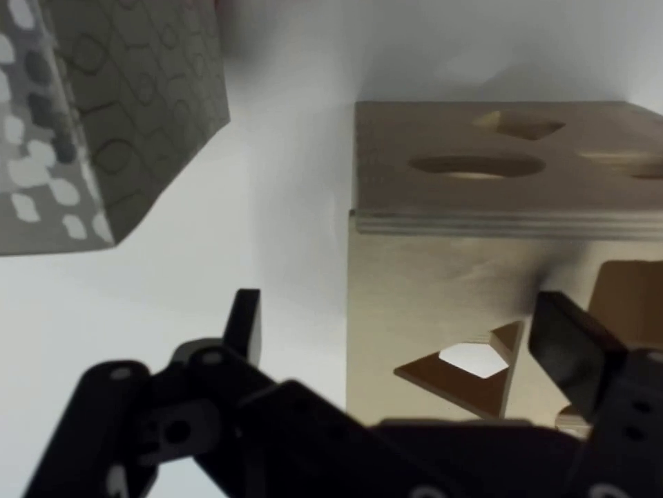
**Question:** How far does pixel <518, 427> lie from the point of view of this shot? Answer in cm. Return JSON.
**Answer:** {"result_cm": 9.8}

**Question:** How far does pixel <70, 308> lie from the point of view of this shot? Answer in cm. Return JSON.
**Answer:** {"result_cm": 33.2}

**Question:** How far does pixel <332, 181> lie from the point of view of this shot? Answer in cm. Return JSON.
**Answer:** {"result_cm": 29.3}

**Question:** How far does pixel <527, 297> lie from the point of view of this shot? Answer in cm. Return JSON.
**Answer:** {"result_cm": 16.4}

